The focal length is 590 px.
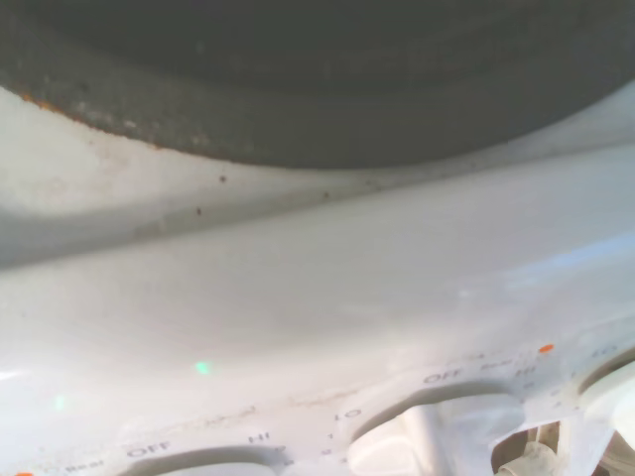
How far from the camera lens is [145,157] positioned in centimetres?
12.1

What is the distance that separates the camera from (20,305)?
0.104m

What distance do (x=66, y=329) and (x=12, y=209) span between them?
0.030 m

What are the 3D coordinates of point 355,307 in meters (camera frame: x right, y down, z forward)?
(0.006, 0.013, 0.113)

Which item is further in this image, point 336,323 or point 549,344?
point 549,344

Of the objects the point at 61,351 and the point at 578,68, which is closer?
the point at 61,351

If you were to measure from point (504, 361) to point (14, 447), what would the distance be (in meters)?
0.108

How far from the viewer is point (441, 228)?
115 millimetres

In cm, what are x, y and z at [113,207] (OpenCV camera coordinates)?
(-4.3, -0.7, 12.0)

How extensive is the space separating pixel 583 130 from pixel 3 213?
121mm

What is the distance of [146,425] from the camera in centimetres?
12.1

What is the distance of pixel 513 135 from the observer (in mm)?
123

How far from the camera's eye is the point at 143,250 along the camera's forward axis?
10.8cm

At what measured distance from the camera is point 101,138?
121 mm

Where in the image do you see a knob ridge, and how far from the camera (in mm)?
(436,436), 143 mm

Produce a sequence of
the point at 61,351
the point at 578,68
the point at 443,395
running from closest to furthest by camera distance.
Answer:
the point at 61,351 → the point at 578,68 → the point at 443,395

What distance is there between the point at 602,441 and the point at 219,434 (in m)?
0.182

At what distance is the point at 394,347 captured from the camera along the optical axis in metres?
0.122
